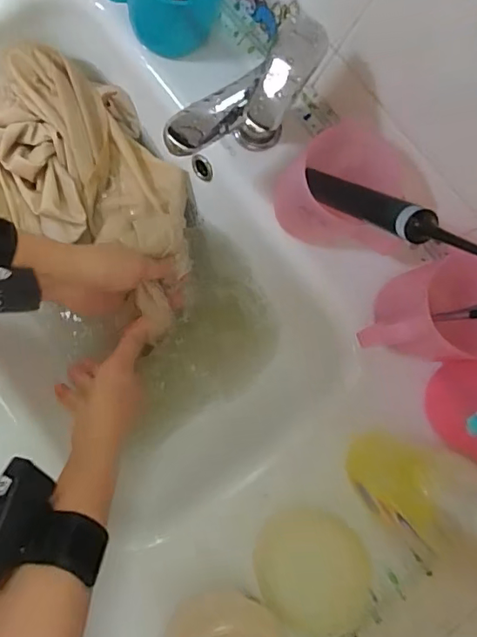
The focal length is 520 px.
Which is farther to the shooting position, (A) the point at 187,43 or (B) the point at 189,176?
(B) the point at 189,176

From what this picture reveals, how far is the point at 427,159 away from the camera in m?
0.46

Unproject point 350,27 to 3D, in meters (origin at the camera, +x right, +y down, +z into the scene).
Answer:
(0.092, -0.248, 0.435)

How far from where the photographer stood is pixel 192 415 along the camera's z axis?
55.6 centimetres

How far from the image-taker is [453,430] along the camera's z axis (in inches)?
20.03

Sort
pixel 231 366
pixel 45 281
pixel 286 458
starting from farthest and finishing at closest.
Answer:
pixel 231 366 > pixel 286 458 > pixel 45 281

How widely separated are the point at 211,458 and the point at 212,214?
259 mm

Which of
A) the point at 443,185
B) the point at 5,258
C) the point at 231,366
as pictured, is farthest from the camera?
the point at 231,366

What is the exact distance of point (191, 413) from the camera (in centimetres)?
55.8

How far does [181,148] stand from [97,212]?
8.21 inches

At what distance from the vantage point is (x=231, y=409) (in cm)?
55.7

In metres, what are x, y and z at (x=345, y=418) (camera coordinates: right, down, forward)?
(0.094, 0.089, 0.531)

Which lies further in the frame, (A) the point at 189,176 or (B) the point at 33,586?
(A) the point at 189,176

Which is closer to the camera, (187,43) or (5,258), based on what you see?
(5,258)

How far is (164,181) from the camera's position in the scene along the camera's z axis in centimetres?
54.6

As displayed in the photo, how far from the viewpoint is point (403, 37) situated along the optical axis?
1.320ft

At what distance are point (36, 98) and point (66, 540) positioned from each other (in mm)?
430

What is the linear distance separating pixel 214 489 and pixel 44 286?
0.25 meters

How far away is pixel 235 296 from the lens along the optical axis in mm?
573

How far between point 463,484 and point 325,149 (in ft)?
0.97

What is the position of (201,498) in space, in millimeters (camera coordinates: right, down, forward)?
(-39, 160, 500)

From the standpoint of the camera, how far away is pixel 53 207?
52.2 cm

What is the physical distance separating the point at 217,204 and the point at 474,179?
256 mm
